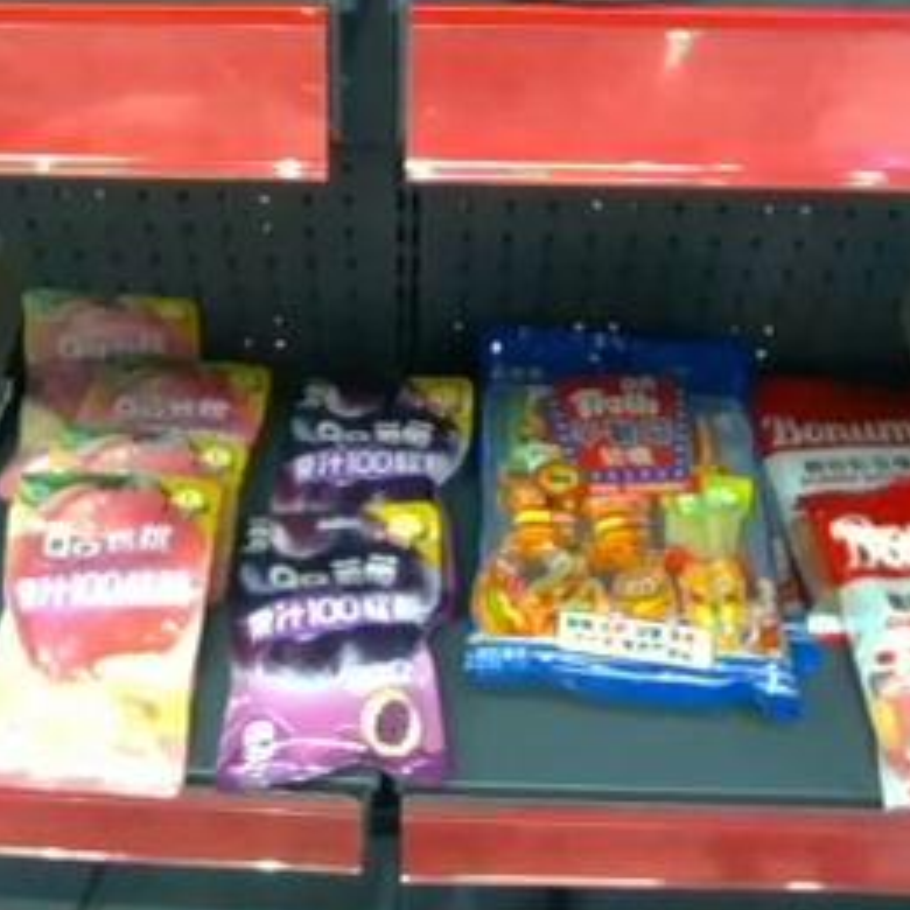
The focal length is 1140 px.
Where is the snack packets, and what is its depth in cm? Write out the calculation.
Location: (316, 610)
Endpoints: (237, 573), (457, 592)
Size in the image = √((457 − 237)² + (592 − 573)²) = 221 px
Physical size ≈ 11.8 cm
Depth = focal length × physical size / size in the image = 1140 × 11.8 / 221 = 60.9 cm
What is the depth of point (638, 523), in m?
0.607
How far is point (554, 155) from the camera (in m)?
0.257
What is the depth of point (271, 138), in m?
0.259
